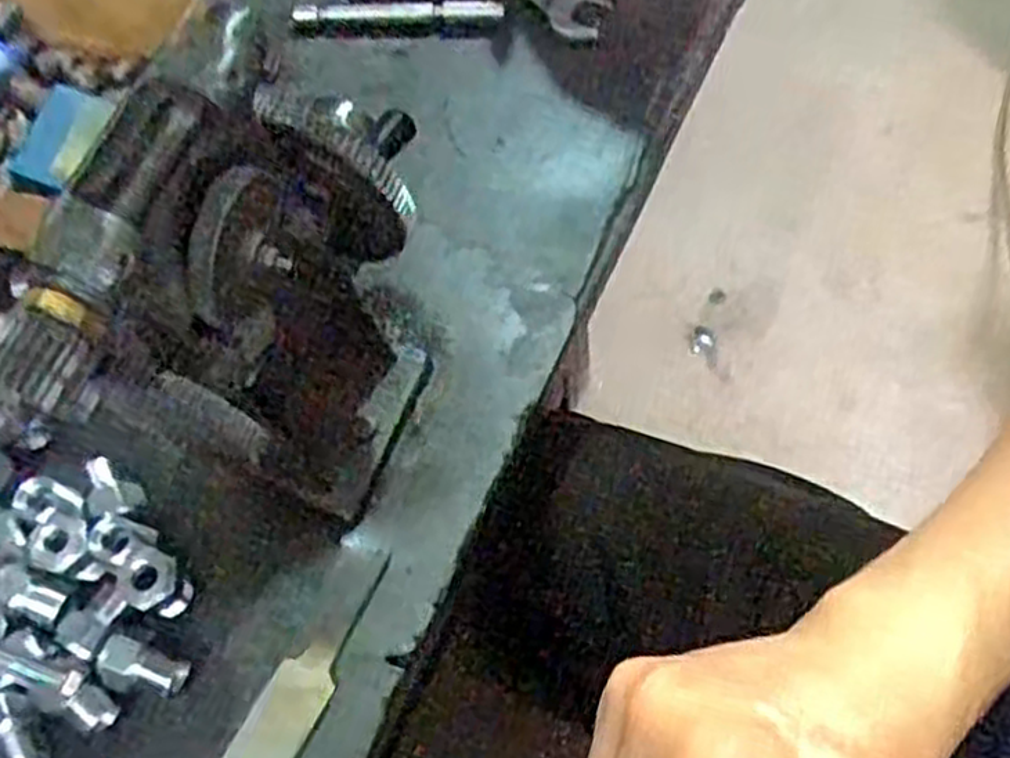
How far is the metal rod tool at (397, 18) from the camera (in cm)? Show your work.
Edges: (288, 22), (505, 13)
True size across the view ≈ 11.2 cm
Size in pixels = √((505 − 288)² + (22 − 13)²) = 217 px
Focal length ≈ 1000 px
Distance from the camera = focal length × true size / size in pixels = 1000 × 11.2 / 217 = 51.6 cm
